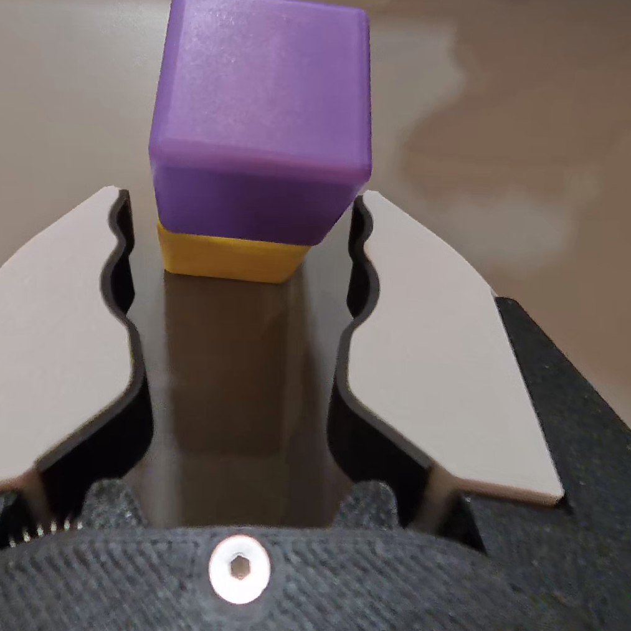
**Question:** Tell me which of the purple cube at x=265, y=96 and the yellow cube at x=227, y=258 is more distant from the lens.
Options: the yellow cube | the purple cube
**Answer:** the yellow cube

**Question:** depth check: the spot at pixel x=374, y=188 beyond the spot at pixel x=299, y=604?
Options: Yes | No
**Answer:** Yes

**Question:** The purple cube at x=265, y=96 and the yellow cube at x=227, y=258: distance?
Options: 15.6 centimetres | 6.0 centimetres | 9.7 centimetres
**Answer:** 6.0 centimetres

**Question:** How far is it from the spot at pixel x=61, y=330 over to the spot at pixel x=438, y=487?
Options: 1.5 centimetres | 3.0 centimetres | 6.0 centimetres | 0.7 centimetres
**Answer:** 6.0 centimetres

